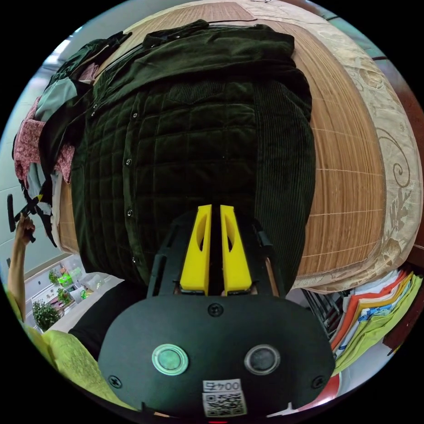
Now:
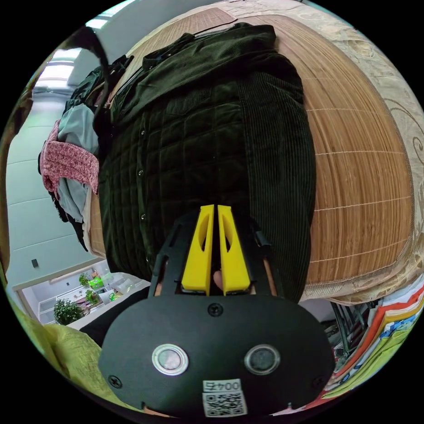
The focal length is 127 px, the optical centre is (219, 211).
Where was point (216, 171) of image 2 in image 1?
[224, 171]
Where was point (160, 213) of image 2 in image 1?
[152, 209]
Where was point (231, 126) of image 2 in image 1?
[244, 129]
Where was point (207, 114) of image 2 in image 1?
[218, 110]
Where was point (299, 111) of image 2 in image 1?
[310, 131]
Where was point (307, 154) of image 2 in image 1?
[311, 170]
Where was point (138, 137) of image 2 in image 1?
[128, 120]
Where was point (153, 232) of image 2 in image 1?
[142, 230]
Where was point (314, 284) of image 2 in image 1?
[300, 276]
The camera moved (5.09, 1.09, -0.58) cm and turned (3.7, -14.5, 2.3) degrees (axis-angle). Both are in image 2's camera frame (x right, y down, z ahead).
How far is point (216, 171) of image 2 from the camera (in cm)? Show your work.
In image 1: (224, 171)
Lens distortion: small
With the camera's turn undone = (224, 171) rotated by (-3.7, 14.5, -2.3) degrees = (255, 178)
Shift in x = 255 - 216 = 39 px
Pixels from centre = 255 - 219 = 36 px
Depth = (focal length * move right - pixels from centre * move ahead) / shift = (127 * 5.09 - 36 * (-0.58)) / 39 = (646.43 - (-20.88)) / 39 = 667.31 / 39 = 17.1 cm
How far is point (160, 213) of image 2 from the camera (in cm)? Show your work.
In image 1: (152, 209)
Lens distortion: too large to triangulate
Depth by eye: about 22.0 cm
